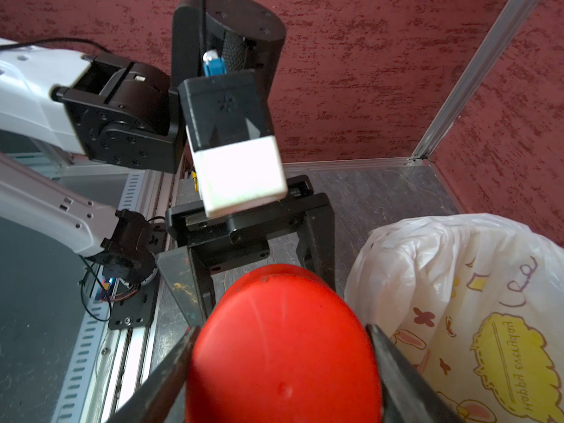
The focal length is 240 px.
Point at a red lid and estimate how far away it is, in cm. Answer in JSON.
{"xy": [284, 357], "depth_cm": 7.4}
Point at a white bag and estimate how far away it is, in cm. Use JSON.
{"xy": [493, 314], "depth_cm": 24.6}
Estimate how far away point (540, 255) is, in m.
0.206
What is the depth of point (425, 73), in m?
0.563
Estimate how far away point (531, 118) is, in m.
0.468
